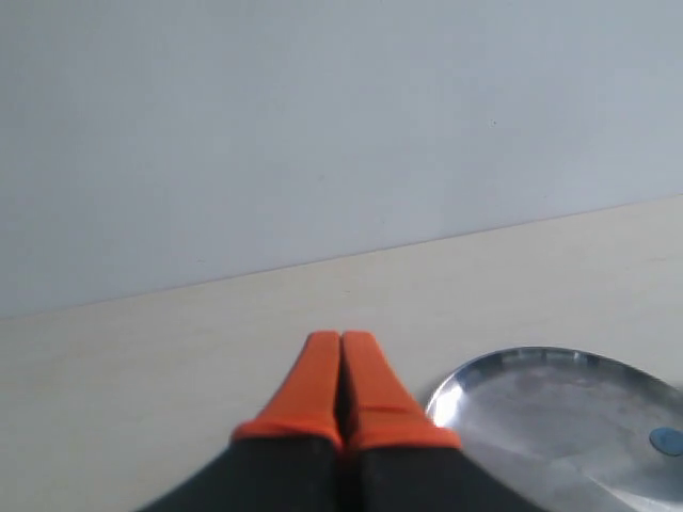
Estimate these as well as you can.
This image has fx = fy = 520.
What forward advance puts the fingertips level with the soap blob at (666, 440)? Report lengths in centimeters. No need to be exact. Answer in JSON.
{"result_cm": 26}
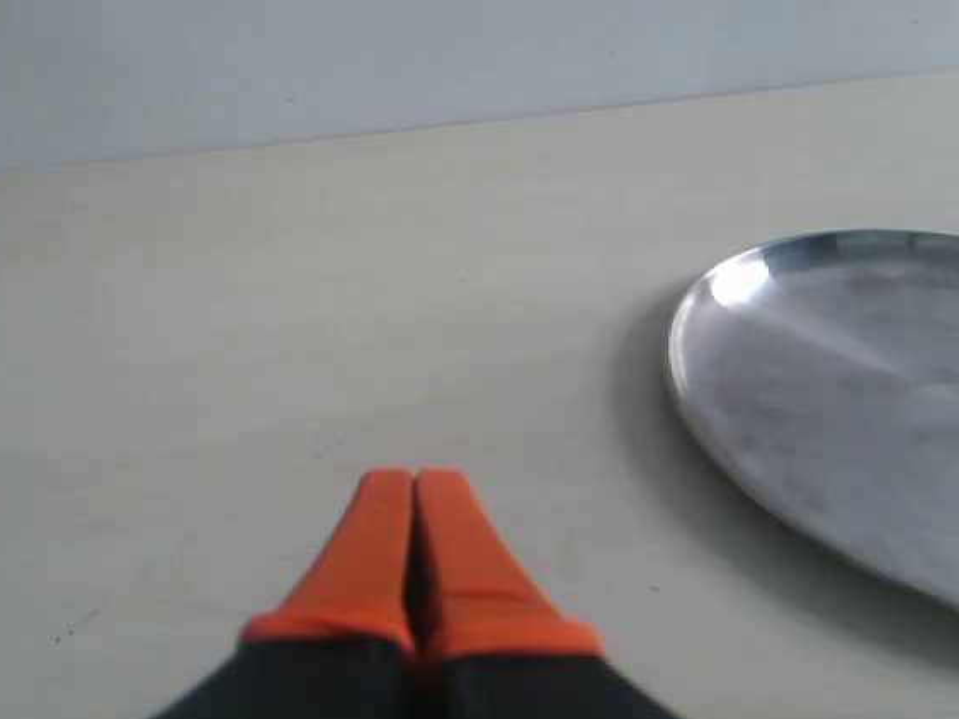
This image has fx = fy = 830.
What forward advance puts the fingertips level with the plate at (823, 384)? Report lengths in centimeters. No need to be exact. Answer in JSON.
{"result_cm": 25}
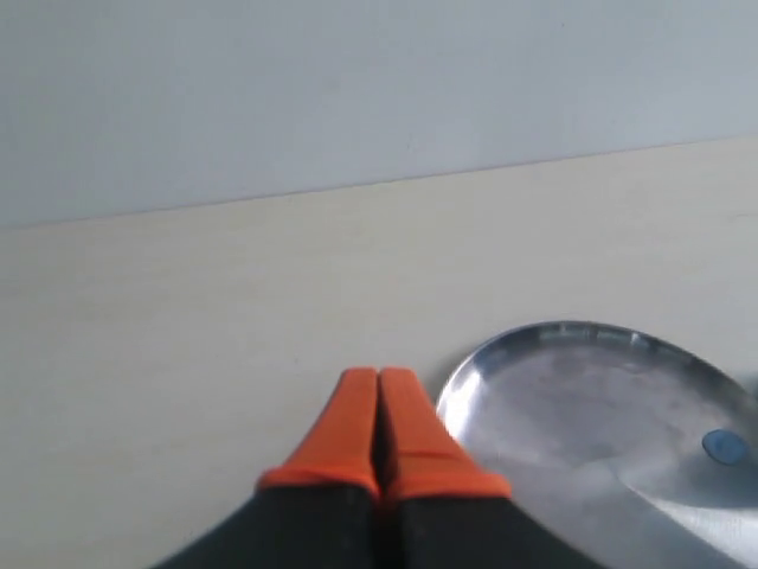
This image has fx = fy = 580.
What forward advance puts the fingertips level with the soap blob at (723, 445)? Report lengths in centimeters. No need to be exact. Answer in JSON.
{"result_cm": 25}
